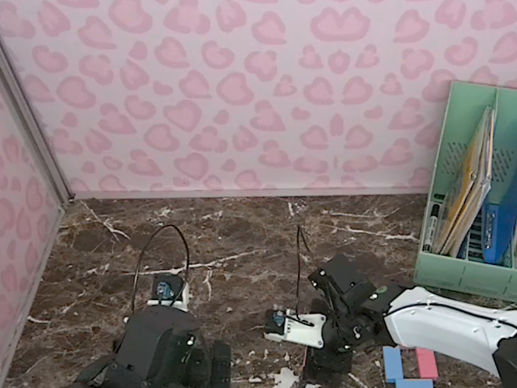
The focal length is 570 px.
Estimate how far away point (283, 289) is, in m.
1.077
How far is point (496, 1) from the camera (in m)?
0.963
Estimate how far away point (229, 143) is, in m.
1.184
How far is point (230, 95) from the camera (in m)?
1.095
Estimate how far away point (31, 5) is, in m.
0.953
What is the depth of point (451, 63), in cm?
104.9
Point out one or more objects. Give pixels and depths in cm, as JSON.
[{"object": "blue mesh folder", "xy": [499, 209], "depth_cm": 119.9}]
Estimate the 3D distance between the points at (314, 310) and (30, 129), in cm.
66.6
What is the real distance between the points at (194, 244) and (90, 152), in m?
0.294
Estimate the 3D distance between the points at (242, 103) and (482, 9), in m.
0.465
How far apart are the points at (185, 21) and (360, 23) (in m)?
0.302
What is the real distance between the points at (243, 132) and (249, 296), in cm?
33.8
